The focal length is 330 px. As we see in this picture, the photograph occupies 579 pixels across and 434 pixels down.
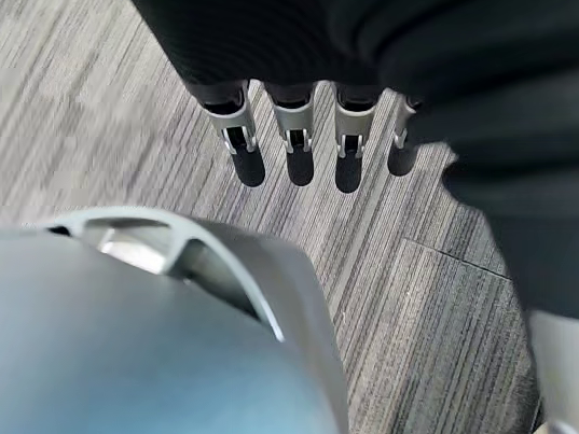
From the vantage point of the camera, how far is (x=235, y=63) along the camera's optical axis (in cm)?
8.2

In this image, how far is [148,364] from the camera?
73mm

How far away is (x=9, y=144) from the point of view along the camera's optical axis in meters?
0.508

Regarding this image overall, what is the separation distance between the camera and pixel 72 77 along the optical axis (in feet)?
1.683

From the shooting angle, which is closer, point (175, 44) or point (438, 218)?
point (175, 44)

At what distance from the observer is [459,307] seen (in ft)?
1.619

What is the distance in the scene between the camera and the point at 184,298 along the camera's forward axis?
94mm

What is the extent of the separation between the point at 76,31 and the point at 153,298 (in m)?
0.592

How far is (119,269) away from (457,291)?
1.705 ft

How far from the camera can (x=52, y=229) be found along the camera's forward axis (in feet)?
0.363

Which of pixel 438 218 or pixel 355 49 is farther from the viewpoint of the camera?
pixel 438 218

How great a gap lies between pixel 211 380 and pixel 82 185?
1.703ft

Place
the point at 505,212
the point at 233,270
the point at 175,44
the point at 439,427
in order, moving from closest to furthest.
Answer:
1. the point at 505,212
2. the point at 175,44
3. the point at 233,270
4. the point at 439,427

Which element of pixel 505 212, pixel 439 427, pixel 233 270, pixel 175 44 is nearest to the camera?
pixel 505 212

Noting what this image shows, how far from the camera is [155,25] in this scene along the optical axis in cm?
7.6

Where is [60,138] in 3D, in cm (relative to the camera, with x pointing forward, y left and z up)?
(50.7, 33.7, 11.5)

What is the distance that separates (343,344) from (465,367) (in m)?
0.191

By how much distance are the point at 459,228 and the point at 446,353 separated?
0.196 metres

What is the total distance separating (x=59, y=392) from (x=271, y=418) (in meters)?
0.045

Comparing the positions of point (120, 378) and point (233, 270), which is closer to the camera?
point (120, 378)

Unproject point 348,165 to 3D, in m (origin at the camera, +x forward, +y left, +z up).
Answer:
(0.169, -0.031, 0.027)

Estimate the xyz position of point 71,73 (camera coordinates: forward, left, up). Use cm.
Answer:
(51.3, 32.3, 21.2)

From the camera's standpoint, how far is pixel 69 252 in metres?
0.095
